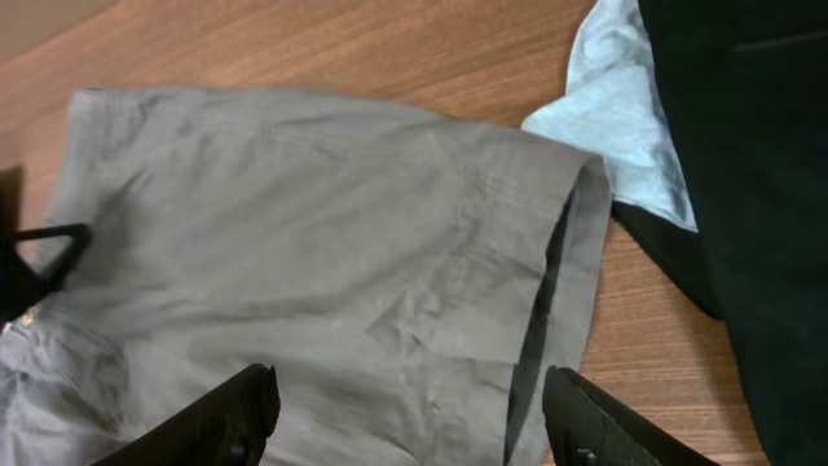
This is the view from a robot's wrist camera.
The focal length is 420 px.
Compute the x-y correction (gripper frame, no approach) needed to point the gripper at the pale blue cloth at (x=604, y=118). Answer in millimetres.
right: 118 millimetres / up: 28 millimetres
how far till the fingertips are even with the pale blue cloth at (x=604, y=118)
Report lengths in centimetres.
19 centimetres
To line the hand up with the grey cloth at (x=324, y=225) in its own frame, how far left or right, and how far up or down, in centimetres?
left: 7 centimetres / down: 6 centimetres
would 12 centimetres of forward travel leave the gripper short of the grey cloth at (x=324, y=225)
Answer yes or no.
yes
